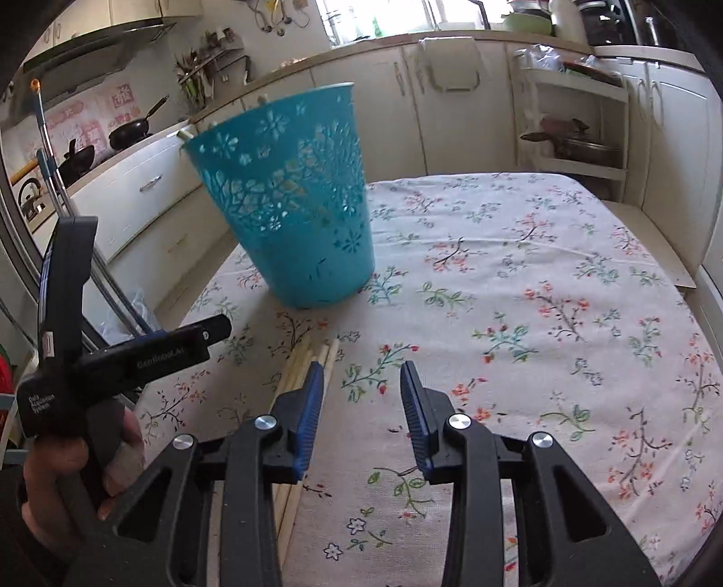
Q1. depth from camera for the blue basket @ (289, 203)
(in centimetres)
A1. 15.7 cm

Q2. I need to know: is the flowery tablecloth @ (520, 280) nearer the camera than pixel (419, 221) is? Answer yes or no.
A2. Yes

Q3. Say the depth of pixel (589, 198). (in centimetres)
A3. 24.8 cm

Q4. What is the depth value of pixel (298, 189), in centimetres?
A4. 15.3 cm

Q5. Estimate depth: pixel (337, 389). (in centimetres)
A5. 16.4 cm

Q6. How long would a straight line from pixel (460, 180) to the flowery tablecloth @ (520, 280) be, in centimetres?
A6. 21.7 cm

